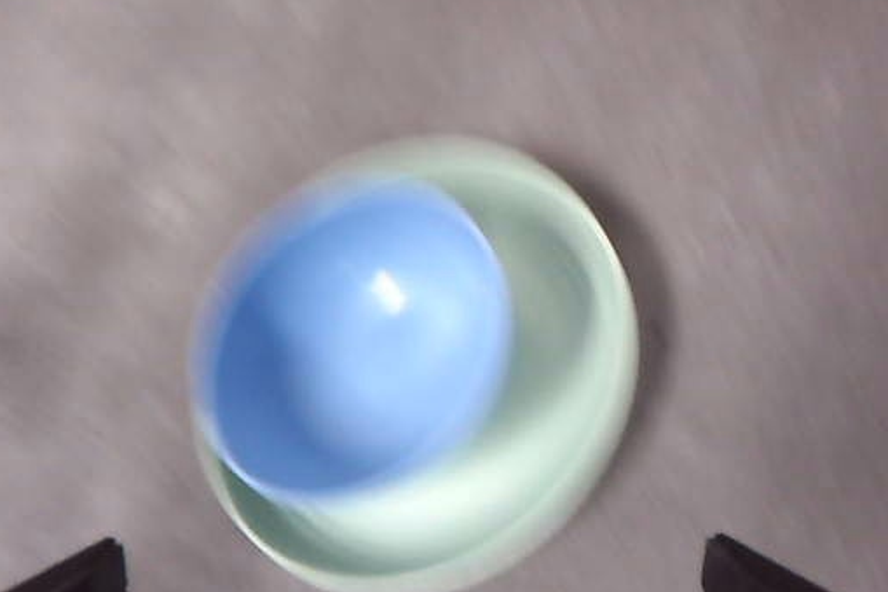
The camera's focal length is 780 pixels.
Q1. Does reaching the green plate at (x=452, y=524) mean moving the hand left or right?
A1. Right.

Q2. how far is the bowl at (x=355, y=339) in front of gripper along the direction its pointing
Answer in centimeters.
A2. 24.6cm.

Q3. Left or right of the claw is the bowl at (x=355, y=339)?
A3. Left.

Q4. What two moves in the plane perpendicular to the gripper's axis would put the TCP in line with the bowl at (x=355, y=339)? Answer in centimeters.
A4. 2.8cm to the left; 4.7cm down.

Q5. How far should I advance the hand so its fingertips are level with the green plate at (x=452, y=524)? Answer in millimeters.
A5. 181mm.

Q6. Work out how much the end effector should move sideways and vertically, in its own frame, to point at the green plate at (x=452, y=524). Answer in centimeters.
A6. 1.6cm to the right; 10.7cm down.

